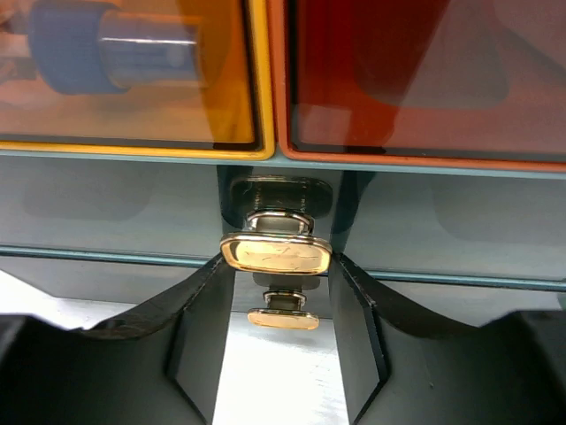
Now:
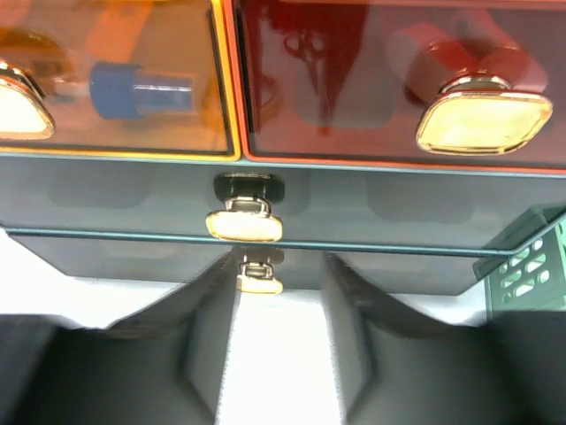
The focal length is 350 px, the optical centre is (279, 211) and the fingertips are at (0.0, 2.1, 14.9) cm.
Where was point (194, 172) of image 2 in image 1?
[205, 175]
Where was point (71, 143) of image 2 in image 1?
[13, 133]
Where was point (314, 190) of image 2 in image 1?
[372, 201]
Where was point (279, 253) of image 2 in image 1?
[315, 279]
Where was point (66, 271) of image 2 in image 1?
[53, 293]
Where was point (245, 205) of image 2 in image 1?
[276, 223]
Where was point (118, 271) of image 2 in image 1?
[115, 294]
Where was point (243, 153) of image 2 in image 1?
[279, 148]
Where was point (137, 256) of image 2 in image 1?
[134, 280]
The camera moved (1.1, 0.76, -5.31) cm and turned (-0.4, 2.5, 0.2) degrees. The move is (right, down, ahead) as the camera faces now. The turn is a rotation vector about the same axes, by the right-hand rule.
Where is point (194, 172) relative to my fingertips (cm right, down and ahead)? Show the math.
Match in image 1: (205, 175)
Lens distortion: small
Corrected for the turn = (205, 175) rotated by (0.4, -2.5, -0.2) degrees = (189, 172)
Disparity in x = 189 − 194 = -5 px, too small to triangulate
Depth by eye ≈ 15.6 cm
Right of the camera = (x − centre x) × depth / focal length = (194 − 279) × 15.6 / 350 = -3.8 cm
Down from the camera = (y − centre y) × depth / focal length = (172 − 211) × 15.6 / 350 = -1.7 cm
Offset = (right, down, depth) − fingertips = (-3.8, -1.7, 15.6) − (0.0, 2.1, 14.9) = (-3.8, -3.8, 0.7) cm
Between the fingers? no
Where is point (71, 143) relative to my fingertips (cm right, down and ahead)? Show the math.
Match in image 1: (13, 133)
Lens distortion: small
Corrected for the turn = (13, 133) rotated by (0.4, -2.5, -0.2) degrees = (-13, 129)
Disparity in x = -13 − 71 = -84 px
Pixels from centre = -13 − 279 = -292 px
Depth = (focal length × move right − pixels from centre × move ahead) / disparity = (350 × 1.1 − (-292) × (-5.31)) / (-84) = (385 − 1550.52) / (-84) = -1165.52 / (-84) = 13.9 cm
Right of the camera = (x − centre x) × depth / focal length = (71 − 279) × 13.9 / 350 = -8.3 cm
Down from the camera = (y − centre y) × depth / focal length = (143 − 211) × 13.9 / 350 = -2.7 cm
Offset = (right, down, depth) − fingertips = (-8.3, -2.7, 13.9) − (0.0, 2.1, 14.9) = (-8.3, -4.8, -1.0) cm
Between the fingers? no
